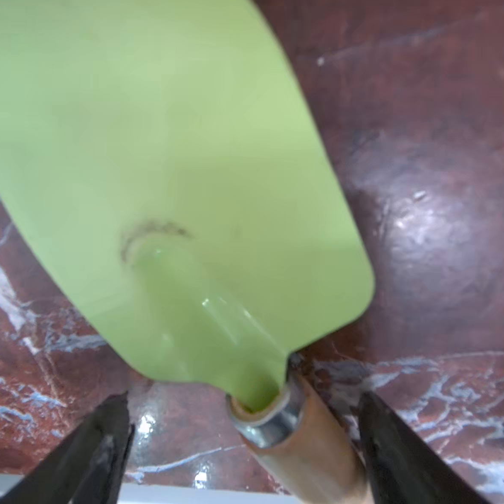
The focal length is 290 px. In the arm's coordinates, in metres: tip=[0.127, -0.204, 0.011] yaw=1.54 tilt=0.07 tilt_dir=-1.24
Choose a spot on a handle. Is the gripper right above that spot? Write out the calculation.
Handle: at (295, 438)
Where the gripper would land: (242, 396)
Offset right in the picture ≈ 0.016 m
Offset up in the picture ≈ 0.007 m, after correcting for the viewing angle (in raw pixels, the point is below the landing spot)
Picture right, in the arm's axes = (cos(yaw), sin(yaw)) = (cos(1.54), sin(1.54)) = (0.031, 1.000)
Picture up, in the arm's axes = (-sin(yaw), cos(yaw)) = (-1.000, 0.031)
Move = offset right × picture right + offset up × picture up = 0.016 × (0.031, 1.000) + 0.007 × (-1.000, 0.031) = (-0.007, 0.016) m
Target = tip + move = (0.127, -0.204) + (-0.007, 0.016) = (0.120, -0.188) m
Length of the move = √((-0.007)² + 0.016²) = 0.017 m
Lined up (within 0.02 m)? 0.017 < 0.02, so yes
